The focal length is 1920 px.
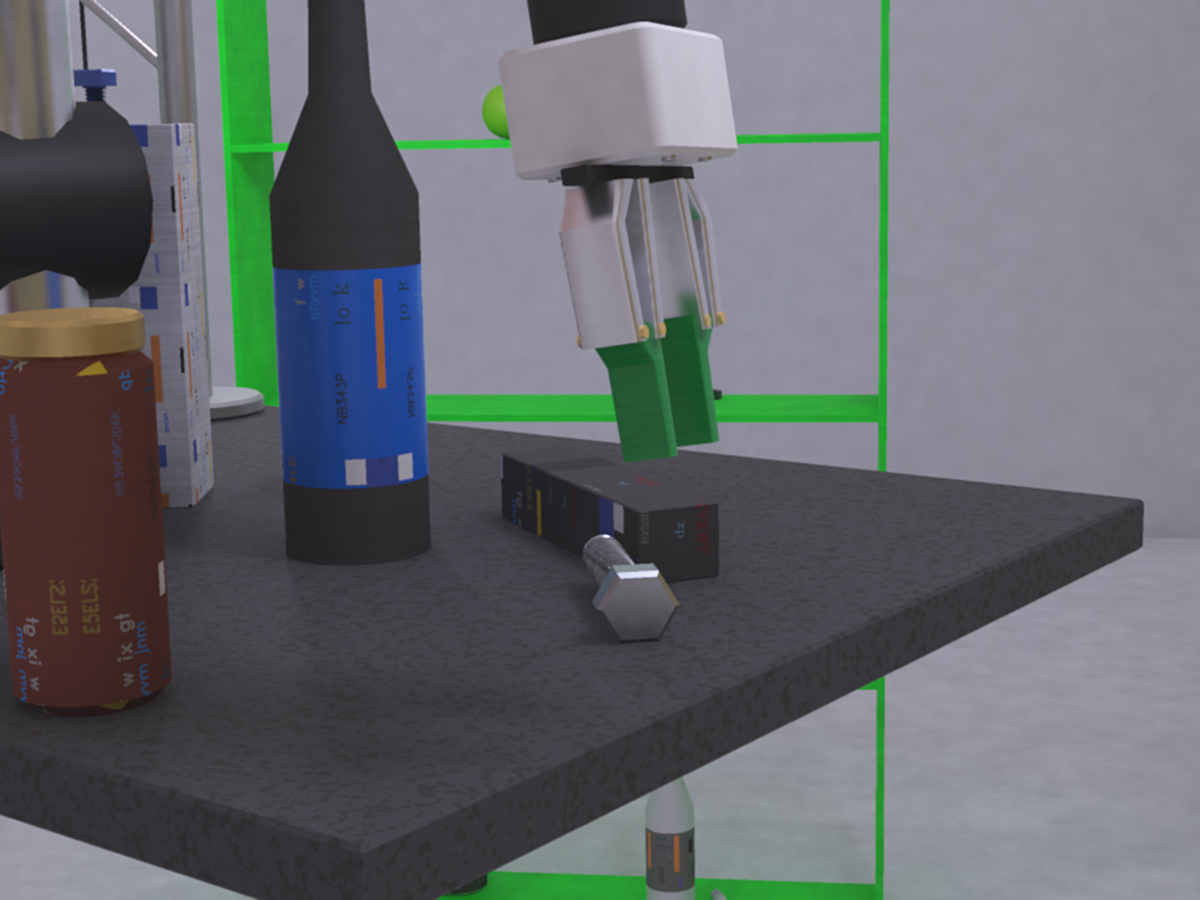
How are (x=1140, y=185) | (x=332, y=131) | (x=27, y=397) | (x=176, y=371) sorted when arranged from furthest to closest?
(x=1140, y=185) > (x=176, y=371) > (x=332, y=131) > (x=27, y=397)

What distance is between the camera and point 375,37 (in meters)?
4.443

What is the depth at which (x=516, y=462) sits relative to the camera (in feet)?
3.473

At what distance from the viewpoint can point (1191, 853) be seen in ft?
8.364

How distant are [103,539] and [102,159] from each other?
0.341m

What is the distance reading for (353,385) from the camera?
0.962 metres

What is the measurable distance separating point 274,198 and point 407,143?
1.254 metres

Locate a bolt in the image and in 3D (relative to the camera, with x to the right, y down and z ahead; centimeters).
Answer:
[628,592], at (1.2, 6.1, 81.9)

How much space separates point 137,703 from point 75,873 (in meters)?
1.939

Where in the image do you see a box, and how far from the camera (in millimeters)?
(612,507), 943 millimeters

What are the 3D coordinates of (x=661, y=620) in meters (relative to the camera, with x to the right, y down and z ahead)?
(0.026, 0.073, 0.823)

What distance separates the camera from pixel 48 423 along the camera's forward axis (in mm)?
711

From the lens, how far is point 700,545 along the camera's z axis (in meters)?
0.932

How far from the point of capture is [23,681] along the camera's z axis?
736 millimetres

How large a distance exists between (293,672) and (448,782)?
0.509ft

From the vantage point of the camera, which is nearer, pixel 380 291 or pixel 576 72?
pixel 576 72

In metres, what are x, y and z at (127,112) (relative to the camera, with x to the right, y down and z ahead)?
(-1.119, -0.799, 4.551)

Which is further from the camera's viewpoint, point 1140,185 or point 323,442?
point 1140,185

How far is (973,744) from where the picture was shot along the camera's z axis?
3.002 metres
